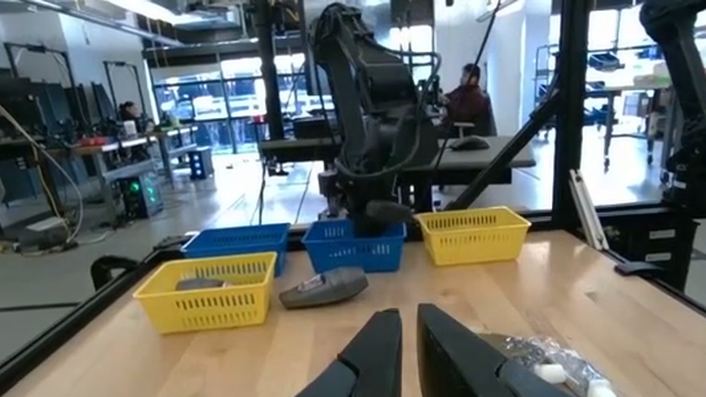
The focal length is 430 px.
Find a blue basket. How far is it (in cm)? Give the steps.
Pixel: (339, 250)
Opposite edges: (307, 246), (402, 246)
Apparent size = 402 - 307 = 95 px
Actual size ≈ 13.6 cm
Distance = focal length × actual size / apparent size = 430 × 13.6 / 95 = 61.6 cm
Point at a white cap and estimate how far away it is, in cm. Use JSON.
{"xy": [601, 391], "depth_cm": 32.7}
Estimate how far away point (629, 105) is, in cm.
342.7
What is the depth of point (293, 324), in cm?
51.2
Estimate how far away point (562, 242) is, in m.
0.70
